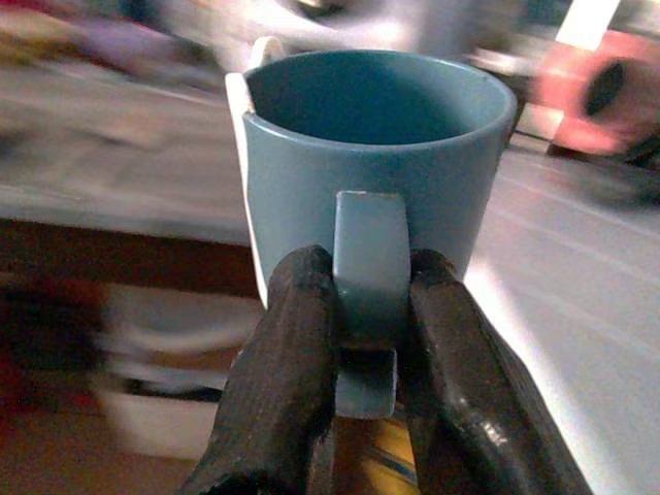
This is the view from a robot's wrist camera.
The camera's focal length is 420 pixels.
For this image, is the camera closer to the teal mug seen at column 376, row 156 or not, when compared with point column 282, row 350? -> No
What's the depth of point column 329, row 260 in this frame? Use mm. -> 87 mm
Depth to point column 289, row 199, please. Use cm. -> 10.4 cm
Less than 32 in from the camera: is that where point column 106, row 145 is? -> Yes
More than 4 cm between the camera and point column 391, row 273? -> Yes
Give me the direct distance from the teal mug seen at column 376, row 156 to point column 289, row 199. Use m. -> 0.026 m
